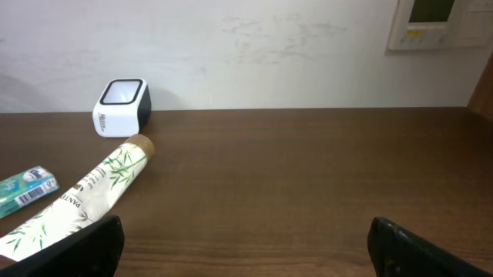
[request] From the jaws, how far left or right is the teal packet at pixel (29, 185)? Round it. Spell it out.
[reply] thirty centimetres to the left
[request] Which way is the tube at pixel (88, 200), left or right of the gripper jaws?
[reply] left
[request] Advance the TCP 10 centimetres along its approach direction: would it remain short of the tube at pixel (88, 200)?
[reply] yes
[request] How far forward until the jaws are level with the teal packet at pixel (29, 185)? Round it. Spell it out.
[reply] twenty-one centimetres
